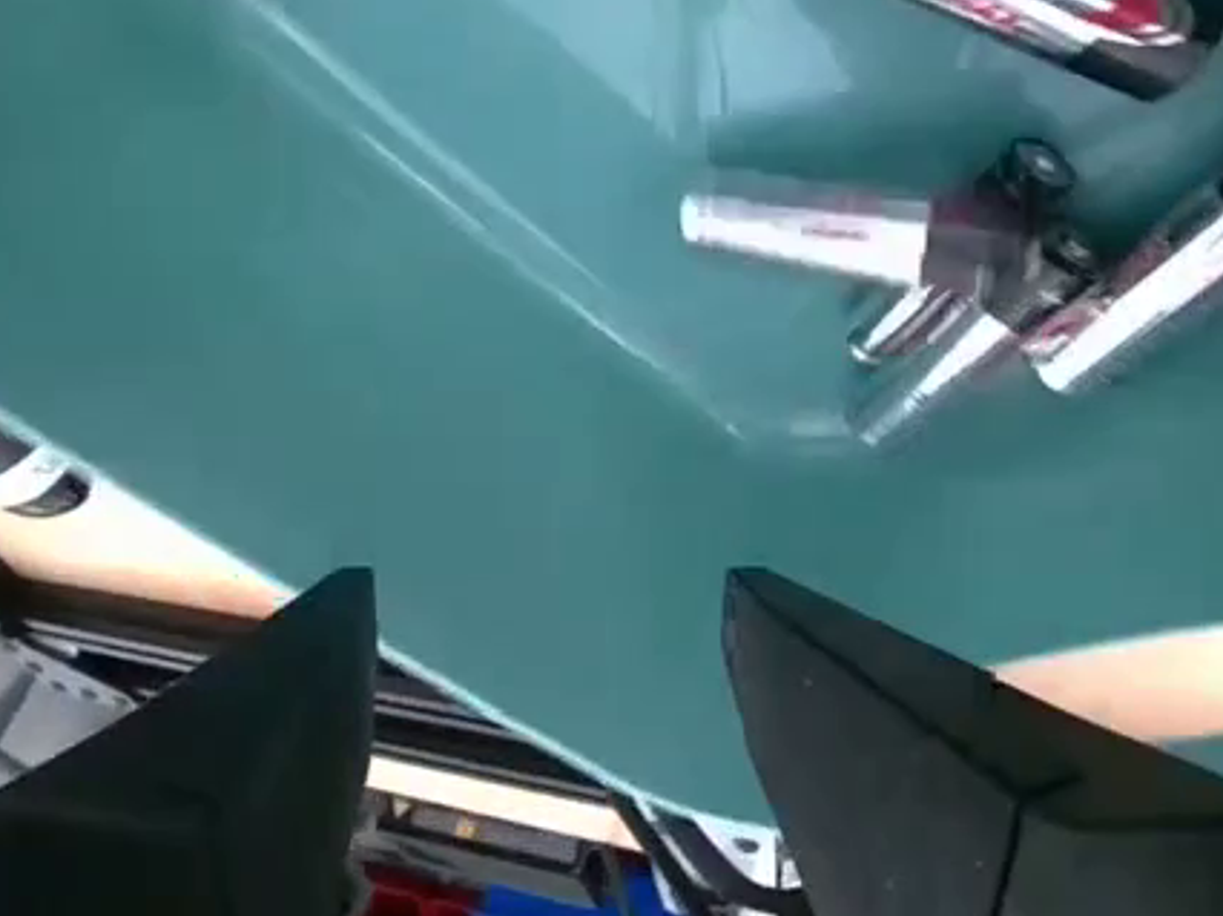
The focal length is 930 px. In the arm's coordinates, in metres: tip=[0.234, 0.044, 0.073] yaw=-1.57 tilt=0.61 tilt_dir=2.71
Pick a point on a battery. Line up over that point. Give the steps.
Battery: at (1078, 1)
Spot straight below the gripper: (670, 217)
Error right in the picture ≈ 0.041 m
Error up in the picture ≈ 0.048 m
Picture right, in the arm's axes = (cos(yaw), sin(yaw)) = (cos(-1.57), sin(-1.57)) = (0.001, -1.000)
Picture up, in the arm's axes = (-sin(yaw), cos(yaw)) = (1.000, 0.001)
Move = error right * picture right + error up * picture up = 0.041 * (0.001, -1.000) + 0.048 * (1.000, 0.001) = (0.048, -0.041) m
Target = tip + move = (0.234, 0.044) + (0.048, -0.041) = (0.282, 0.003) m
Distance to move = sqrt(0.048^2 + (-0.041)^2) = 0.063 m
Lined up before moving (within 0.02 m)? 0.063 >= 0.02, so no
